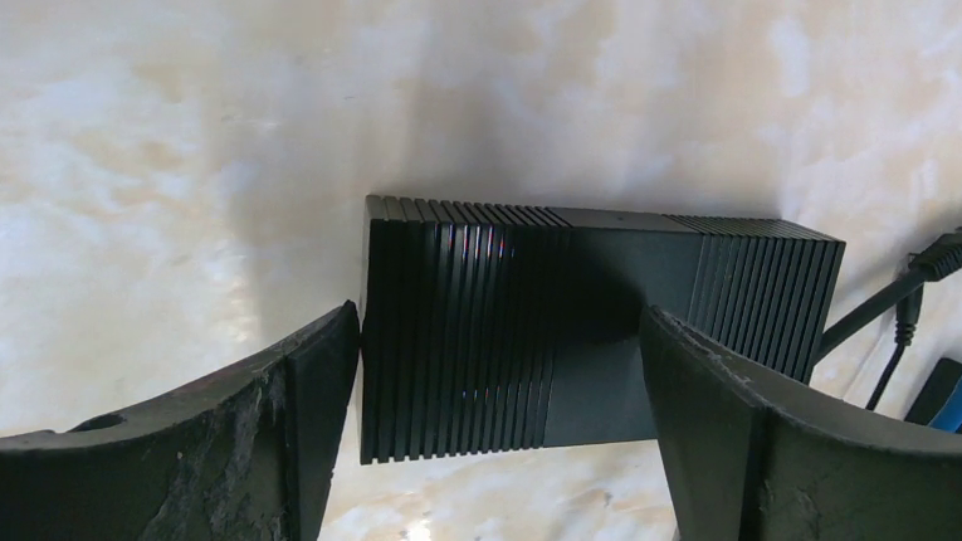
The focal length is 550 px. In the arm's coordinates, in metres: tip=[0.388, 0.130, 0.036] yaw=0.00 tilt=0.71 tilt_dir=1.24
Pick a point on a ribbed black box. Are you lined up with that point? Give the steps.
Ribbed black box: pixel (584, 277)
Going straight down, the gripper lands at: (499, 317)
Gap right in the picture ~ 0.021 m
Gap up in the picture ~ 0.013 m
Picture right, in the arm's axes = (cos(yaw), sin(yaw)) = (cos(0.00), sin(0.00)) = (1.000, 0.000)
Picture up, in the arm's axes = (-sin(yaw), cos(yaw)) = (0.000, 1.000)
Move = gap right * picture right + gap up * picture up = 0.021 * (1.000, 0.000) + 0.013 * (0.000, 1.000) = (0.021, 0.013) m
New position = tip + move = (0.388, 0.130) + (0.021, 0.013) = (0.409, 0.143) m
Length of the move = sqrt(0.021**2 + 0.013**2) = 0.025 m
Lined up (within 0.02 m)? 0.025 >= 0.02, so no
